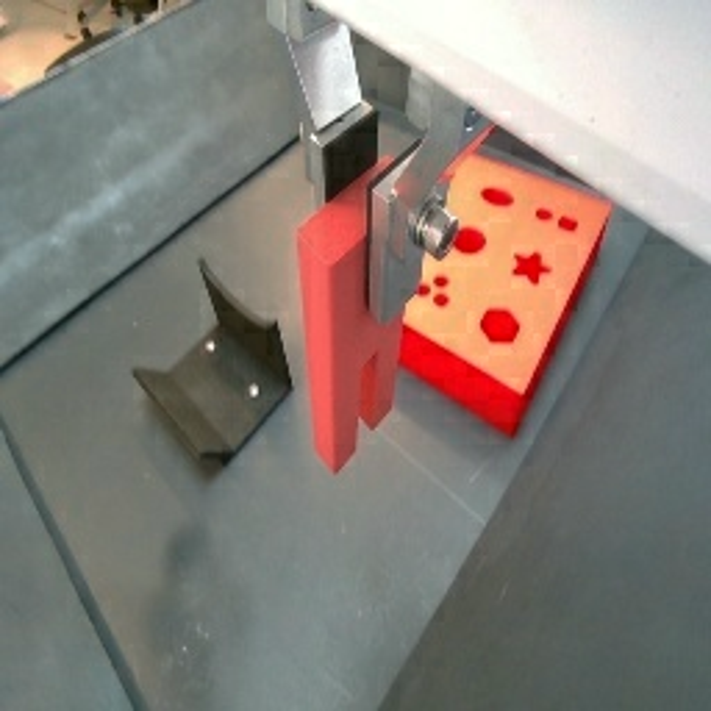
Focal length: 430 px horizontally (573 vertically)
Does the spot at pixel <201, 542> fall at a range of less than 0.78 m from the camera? Yes
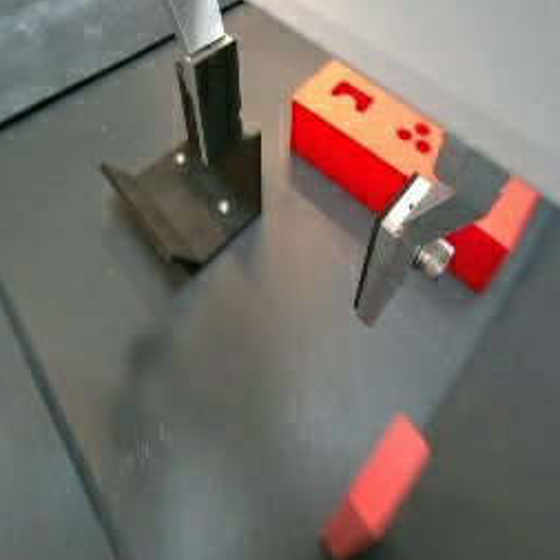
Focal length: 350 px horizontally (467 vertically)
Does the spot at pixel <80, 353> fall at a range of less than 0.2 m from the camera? No
